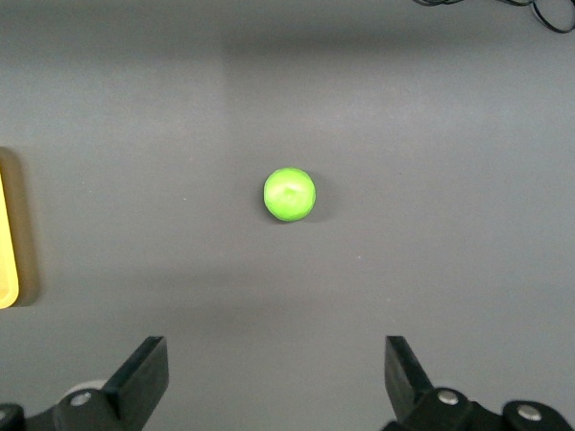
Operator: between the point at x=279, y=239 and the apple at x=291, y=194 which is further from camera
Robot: the point at x=279, y=239
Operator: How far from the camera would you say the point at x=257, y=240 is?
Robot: 60.2 cm
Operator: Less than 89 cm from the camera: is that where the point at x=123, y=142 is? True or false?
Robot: true
